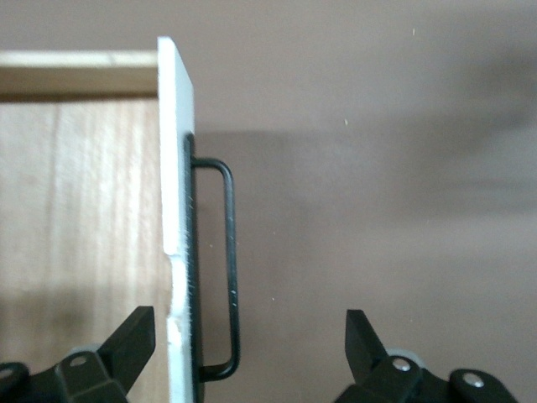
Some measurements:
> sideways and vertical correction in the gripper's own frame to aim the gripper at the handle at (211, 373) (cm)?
3.0cm to the left, 5.6cm down
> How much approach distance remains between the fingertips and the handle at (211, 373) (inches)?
2.0in
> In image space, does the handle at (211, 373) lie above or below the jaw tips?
below
